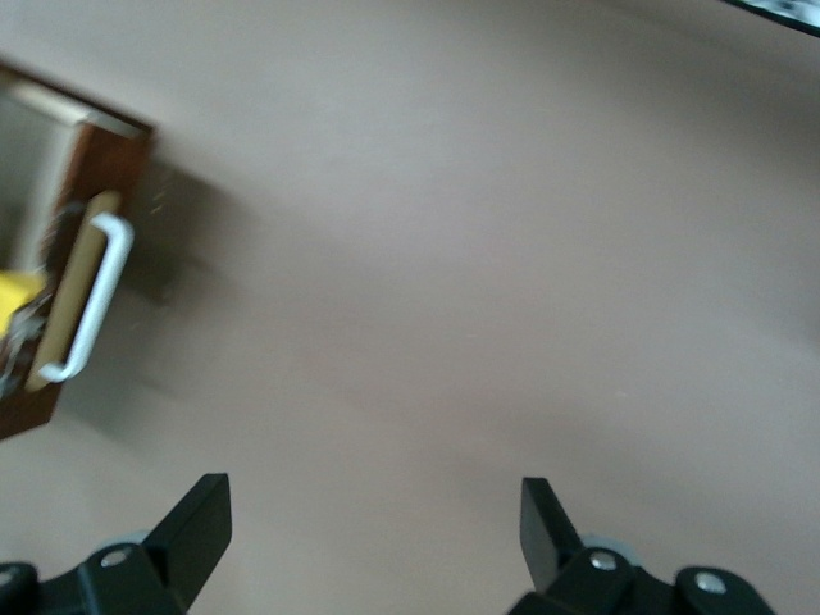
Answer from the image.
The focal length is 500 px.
Operator: How far left or right should I steer the arm to line up with the handle at (112, 224)? (Unit: inches)
Robot: left: 10.8
Operator: Estimate the distance from the camera to the handle at (112, 224). (Unit: inches) Just the number.
Robot: 18.6
Operator: Up or down, in the image from the gripper's camera, to point the fingers at the handle at (112, 224)?
Robot: up
